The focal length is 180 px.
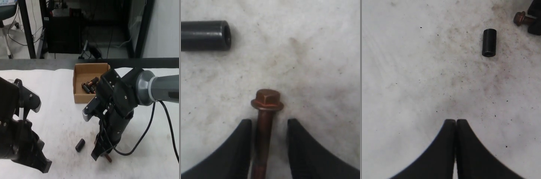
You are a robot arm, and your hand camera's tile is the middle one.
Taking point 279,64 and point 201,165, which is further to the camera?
point 279,64

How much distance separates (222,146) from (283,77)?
5.7 cm

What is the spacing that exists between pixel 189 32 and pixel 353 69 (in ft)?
0.331

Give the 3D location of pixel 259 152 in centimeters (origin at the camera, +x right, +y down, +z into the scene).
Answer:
(-0.7, 4.0, 11.8)

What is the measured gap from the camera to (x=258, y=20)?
0.373 feet

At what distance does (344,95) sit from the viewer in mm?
118

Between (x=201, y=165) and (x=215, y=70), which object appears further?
(x=215, y=70)

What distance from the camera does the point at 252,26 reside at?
115mm

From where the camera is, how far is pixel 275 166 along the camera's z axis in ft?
0.422

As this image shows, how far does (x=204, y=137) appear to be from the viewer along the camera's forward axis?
12.9 centimetres

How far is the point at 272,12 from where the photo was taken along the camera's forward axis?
0.112 metres

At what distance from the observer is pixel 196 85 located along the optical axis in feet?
0.404

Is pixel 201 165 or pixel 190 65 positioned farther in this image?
pixel 190 65

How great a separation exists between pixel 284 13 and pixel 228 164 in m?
0.090

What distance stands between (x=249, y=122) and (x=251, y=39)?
0.170 ft

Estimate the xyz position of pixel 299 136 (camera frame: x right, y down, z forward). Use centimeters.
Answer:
(1.5, 2.4, 9.4)

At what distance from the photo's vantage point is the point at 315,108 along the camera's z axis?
120 mm

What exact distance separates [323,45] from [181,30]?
8.5 centimetres

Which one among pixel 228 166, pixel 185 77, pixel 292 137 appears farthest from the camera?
pixel 185 77

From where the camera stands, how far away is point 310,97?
119 millimetres

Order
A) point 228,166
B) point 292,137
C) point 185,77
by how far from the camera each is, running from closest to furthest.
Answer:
1. point 228,166
2. point 292,137
3. point 185,77

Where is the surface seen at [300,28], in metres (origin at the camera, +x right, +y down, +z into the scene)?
(0.019, -0.038, 0.113)

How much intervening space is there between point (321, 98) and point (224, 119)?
2.61 inches
